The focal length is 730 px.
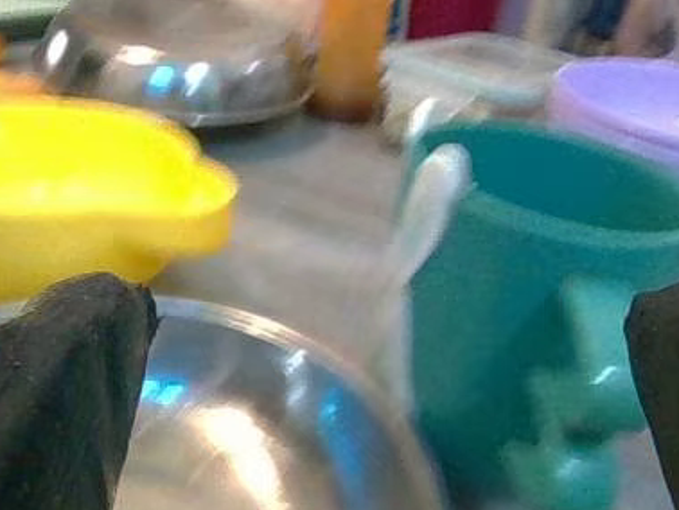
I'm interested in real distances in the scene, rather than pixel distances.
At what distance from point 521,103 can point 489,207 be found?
0.875ft

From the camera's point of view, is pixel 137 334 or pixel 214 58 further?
pixel 214 58

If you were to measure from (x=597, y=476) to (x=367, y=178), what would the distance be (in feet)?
0.934

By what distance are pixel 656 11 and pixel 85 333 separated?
52.6 centimetres

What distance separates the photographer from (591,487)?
0.155 m

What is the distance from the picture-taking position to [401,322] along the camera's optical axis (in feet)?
0.656

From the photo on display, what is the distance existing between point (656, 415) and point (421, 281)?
0.101 meters

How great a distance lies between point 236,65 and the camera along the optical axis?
0.421 metres

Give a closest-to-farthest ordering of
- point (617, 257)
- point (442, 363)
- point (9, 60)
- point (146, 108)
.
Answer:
1. point (617, 257)
2. point (442, 363)
3. point (146, 108)
4. point (9, 60)

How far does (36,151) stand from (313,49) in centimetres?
24.3

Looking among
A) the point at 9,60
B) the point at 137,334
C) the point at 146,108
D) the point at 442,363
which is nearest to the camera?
the point at 137,334

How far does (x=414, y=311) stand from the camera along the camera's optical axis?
0.194 m

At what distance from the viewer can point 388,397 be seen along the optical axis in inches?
8.05

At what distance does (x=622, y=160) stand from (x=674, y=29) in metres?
0.310

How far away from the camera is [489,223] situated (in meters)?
0.169

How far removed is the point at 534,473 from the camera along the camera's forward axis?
0.167 meters

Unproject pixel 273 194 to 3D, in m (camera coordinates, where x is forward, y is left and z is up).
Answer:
(0.387, 0.034, 0.032)

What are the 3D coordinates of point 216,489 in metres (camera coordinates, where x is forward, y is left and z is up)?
(0.194, 0.033, -0.062)

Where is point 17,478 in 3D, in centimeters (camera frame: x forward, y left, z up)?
(6.0, 2.7, -1.9)

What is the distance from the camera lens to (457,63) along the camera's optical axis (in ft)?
1.477

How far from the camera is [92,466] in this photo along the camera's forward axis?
0.077 m

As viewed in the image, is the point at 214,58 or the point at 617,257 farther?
the point at 214,58

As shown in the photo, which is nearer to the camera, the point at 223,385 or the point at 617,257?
the point at 617,257
